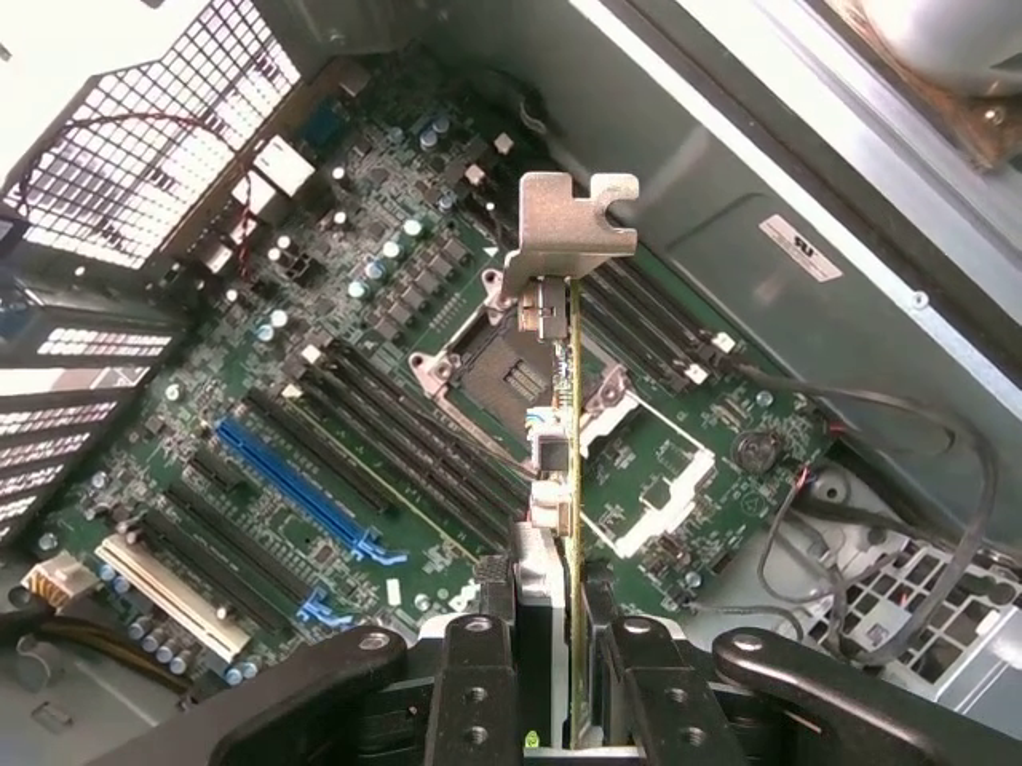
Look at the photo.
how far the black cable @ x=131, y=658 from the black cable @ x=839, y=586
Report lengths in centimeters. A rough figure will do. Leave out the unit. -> 36
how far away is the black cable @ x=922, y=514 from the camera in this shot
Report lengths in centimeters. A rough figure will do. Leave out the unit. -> 34
